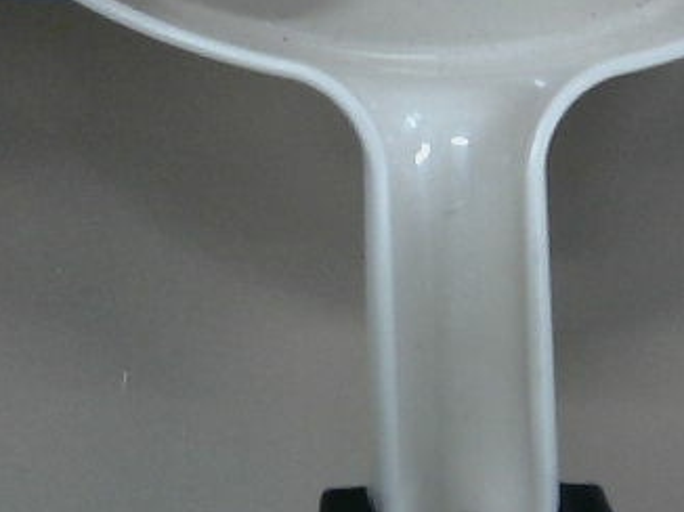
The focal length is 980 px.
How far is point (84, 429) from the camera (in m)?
0.22
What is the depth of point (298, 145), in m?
0.23
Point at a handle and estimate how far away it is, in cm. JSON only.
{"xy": [456, 154], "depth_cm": 16.0}
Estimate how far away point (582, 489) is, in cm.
15.2
